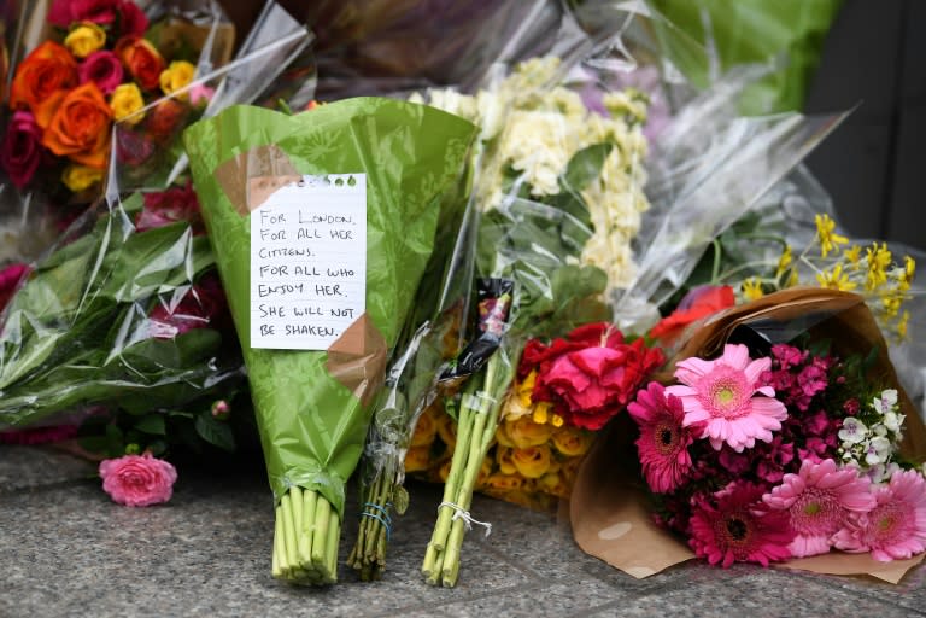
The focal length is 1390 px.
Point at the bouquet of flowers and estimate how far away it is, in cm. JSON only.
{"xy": [380, 283], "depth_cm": 114.9}
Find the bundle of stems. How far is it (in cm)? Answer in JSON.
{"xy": [467, 465], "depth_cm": 116.8}
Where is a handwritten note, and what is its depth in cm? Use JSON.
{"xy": [309, 262], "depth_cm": 114.5}
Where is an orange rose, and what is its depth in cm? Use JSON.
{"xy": [77, 124], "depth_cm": 138.1}
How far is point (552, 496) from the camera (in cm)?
130.6
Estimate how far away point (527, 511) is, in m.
1.302
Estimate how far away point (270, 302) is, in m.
1.140
